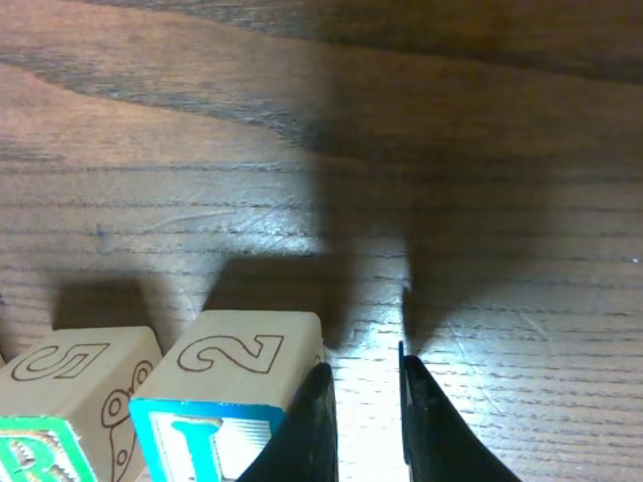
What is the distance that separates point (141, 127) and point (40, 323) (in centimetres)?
6.3

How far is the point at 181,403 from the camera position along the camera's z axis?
7.9 centimetres

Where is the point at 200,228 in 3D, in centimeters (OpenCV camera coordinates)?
(-2.7, -0.3, 9.9)

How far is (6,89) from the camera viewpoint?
0.095 m

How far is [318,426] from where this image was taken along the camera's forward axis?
68mm

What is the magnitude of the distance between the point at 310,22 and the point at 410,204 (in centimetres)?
3.9

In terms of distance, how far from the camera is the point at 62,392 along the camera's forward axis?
3.62 inches

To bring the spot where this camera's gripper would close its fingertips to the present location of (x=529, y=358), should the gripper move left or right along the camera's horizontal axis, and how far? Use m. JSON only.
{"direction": "right", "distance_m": 0.040}

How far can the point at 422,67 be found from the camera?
0.253 ft

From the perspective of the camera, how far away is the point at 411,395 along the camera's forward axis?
0.075 meters

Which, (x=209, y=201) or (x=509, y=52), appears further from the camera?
(x=209, y=201)

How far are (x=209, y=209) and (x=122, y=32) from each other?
3.7 centimetres

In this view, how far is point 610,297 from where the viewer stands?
0.086 metres

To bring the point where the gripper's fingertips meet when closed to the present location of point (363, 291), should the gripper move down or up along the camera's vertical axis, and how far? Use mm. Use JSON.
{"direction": "up", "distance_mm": 23}

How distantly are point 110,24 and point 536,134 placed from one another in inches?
3.28

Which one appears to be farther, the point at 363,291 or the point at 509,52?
the point at 363,291

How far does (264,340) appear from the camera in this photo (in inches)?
3.63

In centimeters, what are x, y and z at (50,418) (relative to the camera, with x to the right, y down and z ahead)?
(-5.1, 3.4, 8.6)

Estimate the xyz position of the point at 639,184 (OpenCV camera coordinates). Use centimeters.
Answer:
(6.0, -1.1, 7.7)

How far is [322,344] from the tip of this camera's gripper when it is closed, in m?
0.015

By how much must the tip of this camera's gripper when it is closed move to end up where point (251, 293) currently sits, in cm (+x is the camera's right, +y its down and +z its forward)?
(-2.4, -2.2, 0.8)

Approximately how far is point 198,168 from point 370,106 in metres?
0.038

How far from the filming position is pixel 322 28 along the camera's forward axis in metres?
0.078

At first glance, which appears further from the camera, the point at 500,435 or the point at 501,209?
the point at 500,435

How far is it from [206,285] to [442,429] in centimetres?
6.3
